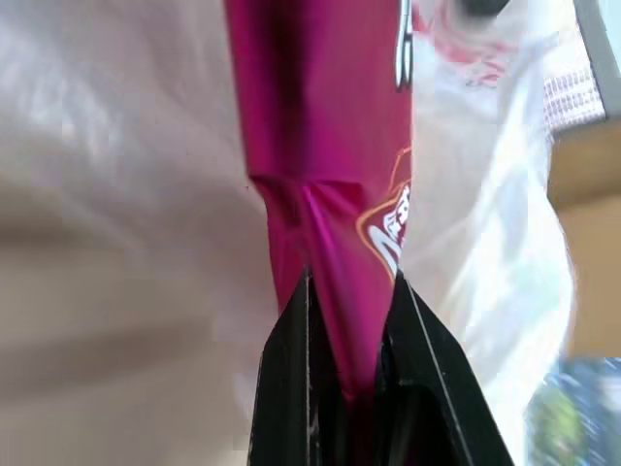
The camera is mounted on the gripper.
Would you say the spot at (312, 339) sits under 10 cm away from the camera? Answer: Yep.
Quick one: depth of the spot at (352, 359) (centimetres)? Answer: 6.3
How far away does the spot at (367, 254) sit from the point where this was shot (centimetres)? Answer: 6.7
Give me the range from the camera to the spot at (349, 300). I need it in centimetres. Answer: 6.6
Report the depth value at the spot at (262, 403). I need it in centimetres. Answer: 5.7
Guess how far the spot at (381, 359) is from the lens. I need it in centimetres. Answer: 6.5
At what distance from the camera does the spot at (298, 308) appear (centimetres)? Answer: 6.6
